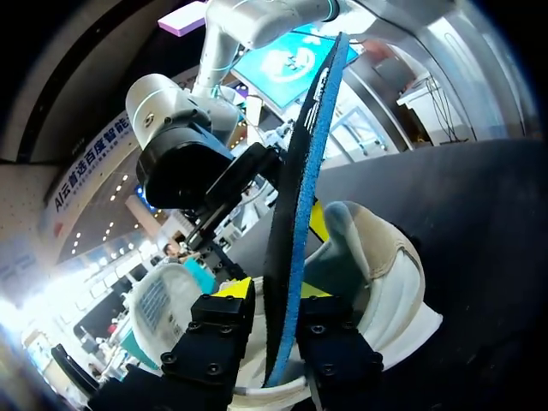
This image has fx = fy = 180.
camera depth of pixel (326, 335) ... 0.2 ft
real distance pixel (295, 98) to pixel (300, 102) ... 0.2 ft
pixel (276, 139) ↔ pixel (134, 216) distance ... 18.9 ft
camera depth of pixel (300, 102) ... 4.2 ft
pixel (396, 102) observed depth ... 4.3 ft
